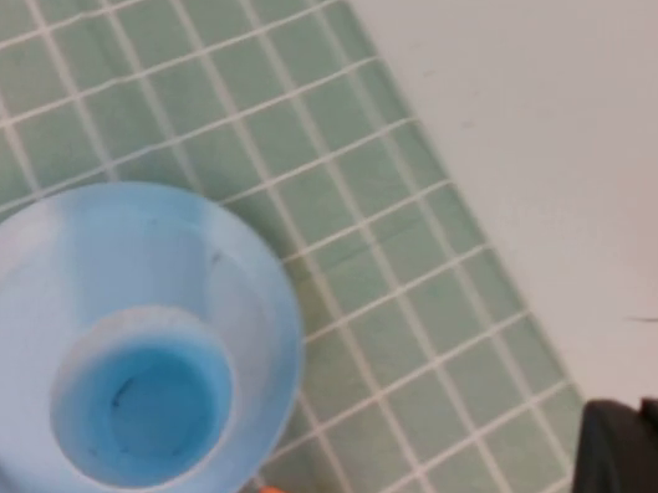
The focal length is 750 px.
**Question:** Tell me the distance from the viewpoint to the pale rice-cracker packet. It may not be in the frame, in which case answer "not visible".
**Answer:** not visible

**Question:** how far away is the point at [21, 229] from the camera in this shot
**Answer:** Its depth is about 0.430 meters.

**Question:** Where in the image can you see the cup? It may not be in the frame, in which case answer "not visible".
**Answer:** [141, 406]

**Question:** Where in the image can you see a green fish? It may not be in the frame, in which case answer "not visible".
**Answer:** not visible

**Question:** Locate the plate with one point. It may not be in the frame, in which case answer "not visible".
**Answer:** [15, 276]

